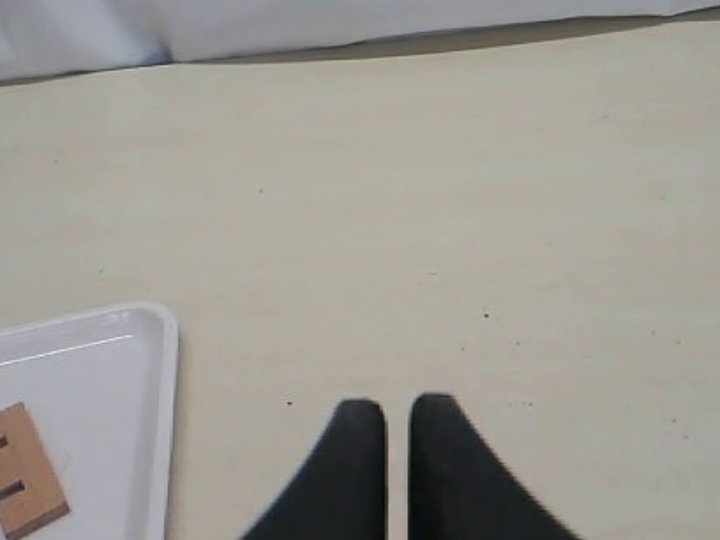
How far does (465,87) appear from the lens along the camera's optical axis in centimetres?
59.4

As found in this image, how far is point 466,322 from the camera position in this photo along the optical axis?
0.402 m

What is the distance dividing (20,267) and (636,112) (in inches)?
14.83

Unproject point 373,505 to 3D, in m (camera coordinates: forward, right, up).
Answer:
(0.088, 0.001, -0.024)

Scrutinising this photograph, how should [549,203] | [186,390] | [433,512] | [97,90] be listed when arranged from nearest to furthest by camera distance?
[433,512] → [186,390] → [549,203] → [97,90]

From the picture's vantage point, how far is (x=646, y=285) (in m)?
0.403

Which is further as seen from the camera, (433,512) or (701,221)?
(701,221)

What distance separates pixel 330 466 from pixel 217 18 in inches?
24.77

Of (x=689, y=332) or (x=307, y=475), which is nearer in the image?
(x=307, y=475)

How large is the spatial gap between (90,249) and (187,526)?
221 mm

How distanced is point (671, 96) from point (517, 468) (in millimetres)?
305

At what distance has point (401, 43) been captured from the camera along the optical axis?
668 mm

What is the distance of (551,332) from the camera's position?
0.388 m

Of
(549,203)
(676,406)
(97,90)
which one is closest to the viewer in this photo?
(676,406)

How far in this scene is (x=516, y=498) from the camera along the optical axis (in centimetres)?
8.8

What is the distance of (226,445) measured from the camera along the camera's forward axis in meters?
0.367

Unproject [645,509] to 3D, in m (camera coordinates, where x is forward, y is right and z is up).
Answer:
(0.311, 0.101, -0.085)

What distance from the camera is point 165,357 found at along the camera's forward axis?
1.347ft

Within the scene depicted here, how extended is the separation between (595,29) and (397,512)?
0.433 m

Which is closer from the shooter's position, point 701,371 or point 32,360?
point 701,371

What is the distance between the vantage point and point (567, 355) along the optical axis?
376 mm

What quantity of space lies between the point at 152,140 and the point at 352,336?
27.2cm

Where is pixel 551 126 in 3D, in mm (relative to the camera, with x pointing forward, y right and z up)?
(532, 117, 88)
